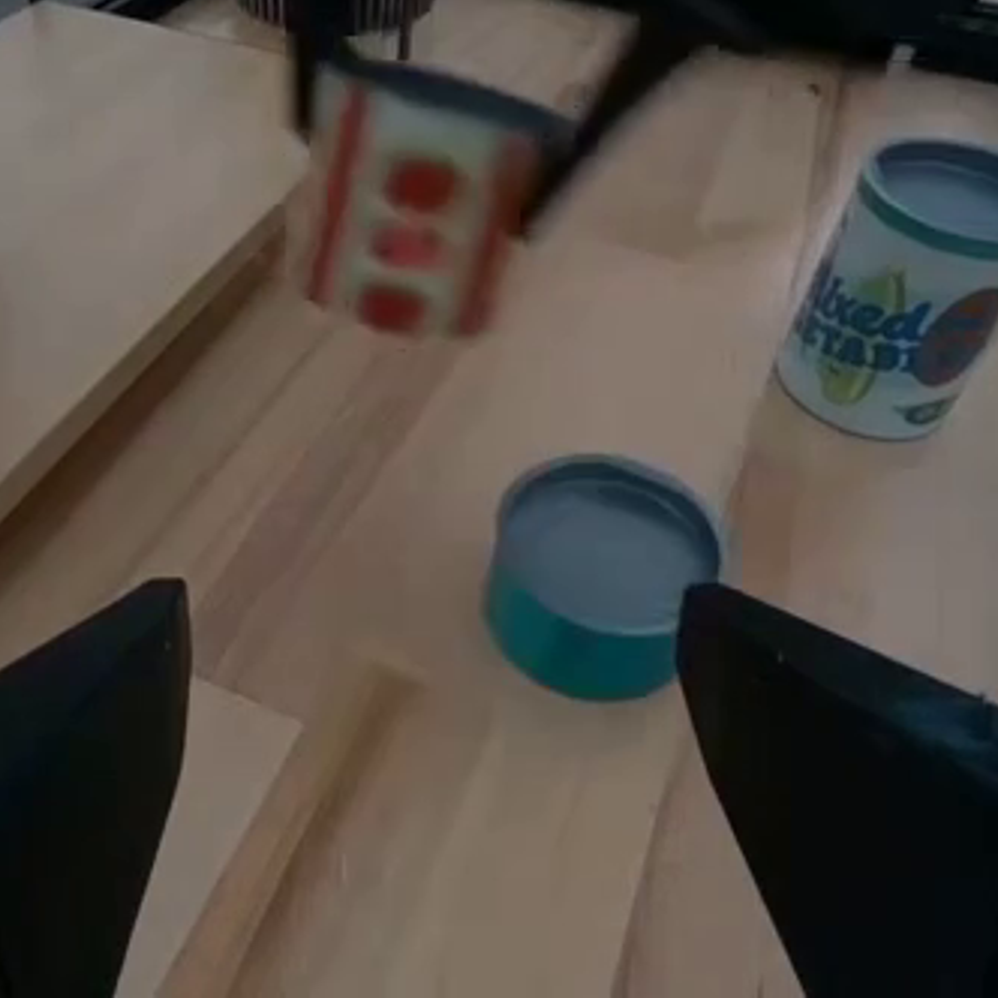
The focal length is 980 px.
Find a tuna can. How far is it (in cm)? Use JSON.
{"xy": [599, 569], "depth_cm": 28.2}
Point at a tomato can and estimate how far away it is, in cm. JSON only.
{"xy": [416, 193], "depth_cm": 24.3}
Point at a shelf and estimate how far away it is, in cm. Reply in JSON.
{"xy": [85, 247], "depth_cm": 34.8}
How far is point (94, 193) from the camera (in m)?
0.374
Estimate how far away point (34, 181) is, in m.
0.376
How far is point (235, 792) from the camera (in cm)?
25.7
